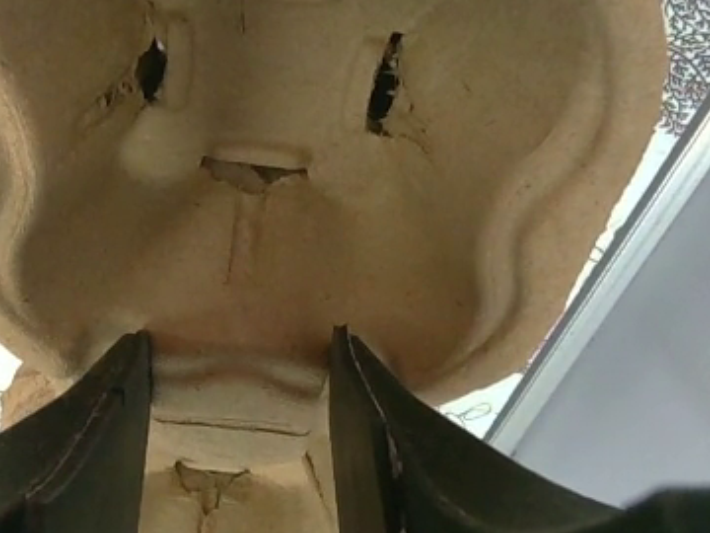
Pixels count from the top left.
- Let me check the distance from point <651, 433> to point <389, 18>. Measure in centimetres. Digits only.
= 18.2
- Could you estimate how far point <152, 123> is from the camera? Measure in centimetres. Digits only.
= 14.7
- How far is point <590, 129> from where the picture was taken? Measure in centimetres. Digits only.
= 11.5
